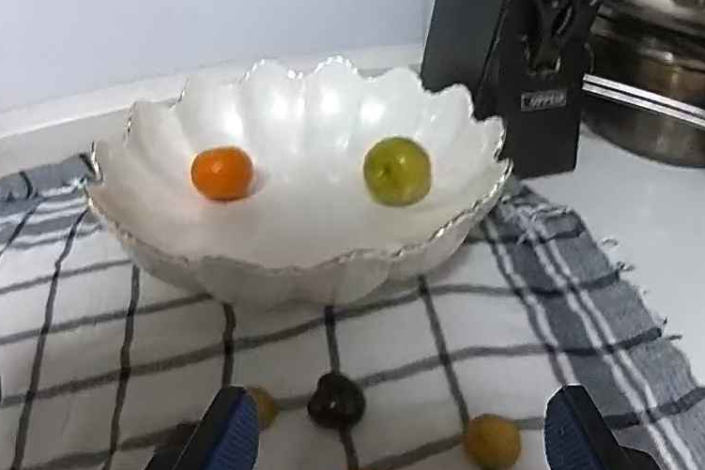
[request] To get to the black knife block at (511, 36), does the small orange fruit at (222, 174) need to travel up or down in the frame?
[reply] up
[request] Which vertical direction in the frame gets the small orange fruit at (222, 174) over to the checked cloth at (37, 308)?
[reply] down
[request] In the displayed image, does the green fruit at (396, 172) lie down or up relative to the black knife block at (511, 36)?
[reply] down
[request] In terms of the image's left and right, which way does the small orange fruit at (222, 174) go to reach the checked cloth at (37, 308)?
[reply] left
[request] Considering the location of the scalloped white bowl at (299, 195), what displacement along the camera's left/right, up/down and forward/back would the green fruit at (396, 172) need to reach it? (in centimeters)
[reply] left: 7.3 cm; down: 1.3 cm; forward: 3.5 cm
